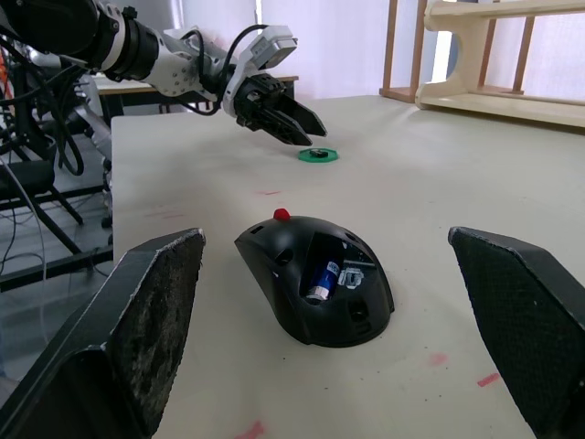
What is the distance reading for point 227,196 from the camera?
1.101ft

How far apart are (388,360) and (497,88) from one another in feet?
3.063

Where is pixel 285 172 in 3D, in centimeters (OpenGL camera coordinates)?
(-0.9, 4.9, -39.1)

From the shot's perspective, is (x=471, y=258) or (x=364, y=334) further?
(x=364, y=334)

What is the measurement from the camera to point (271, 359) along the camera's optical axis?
16.2 cm

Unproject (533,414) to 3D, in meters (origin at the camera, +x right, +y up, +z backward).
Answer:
(0.047, -0.038, -0.070)

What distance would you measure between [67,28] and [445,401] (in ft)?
1.252

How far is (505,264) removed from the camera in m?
0.077

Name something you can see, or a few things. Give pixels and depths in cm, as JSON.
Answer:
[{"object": "blue battery", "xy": [322, 277], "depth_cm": 17.6}]

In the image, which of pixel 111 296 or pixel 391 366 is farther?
pixel 391 366

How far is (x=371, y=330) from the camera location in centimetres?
16.8

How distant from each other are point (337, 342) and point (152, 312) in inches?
4.48

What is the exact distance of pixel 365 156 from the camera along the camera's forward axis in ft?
1.447

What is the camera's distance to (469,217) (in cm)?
28.6

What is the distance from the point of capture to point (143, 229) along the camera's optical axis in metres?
0.280

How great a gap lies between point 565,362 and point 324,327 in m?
0.109

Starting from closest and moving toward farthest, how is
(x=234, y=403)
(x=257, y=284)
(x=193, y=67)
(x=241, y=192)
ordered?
1. (x=234, y=403)
2. (x=257, y=284)
3. (x=241, y=192)
4. (x=193, y=67)

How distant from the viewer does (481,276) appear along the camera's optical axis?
8.8 cm
